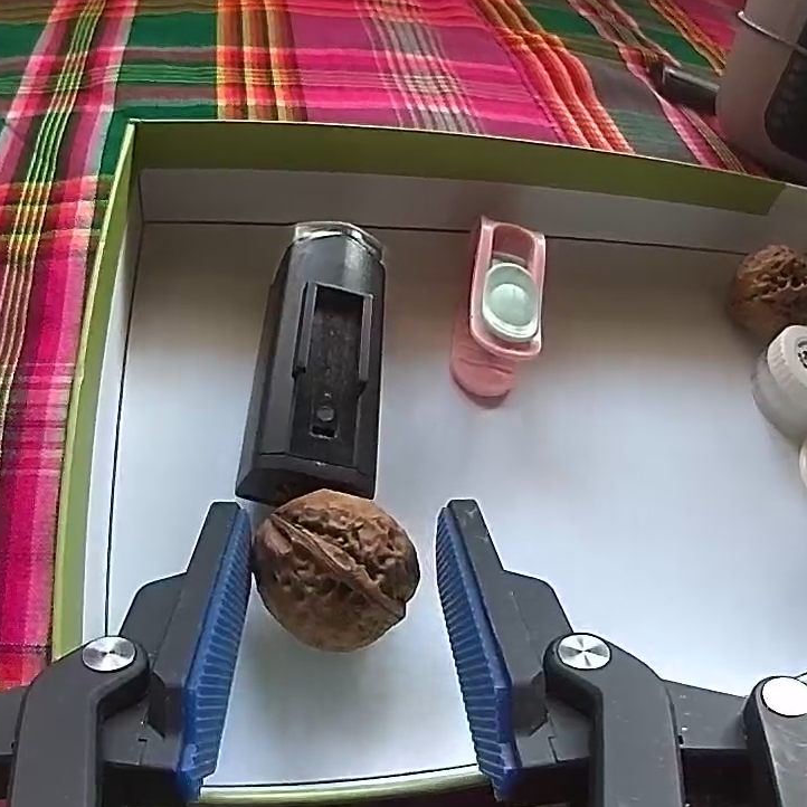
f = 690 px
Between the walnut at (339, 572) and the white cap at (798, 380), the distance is 141 millimetres.
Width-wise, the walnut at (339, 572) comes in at 27 millimetres.
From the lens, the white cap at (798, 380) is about 162 millimetres away.
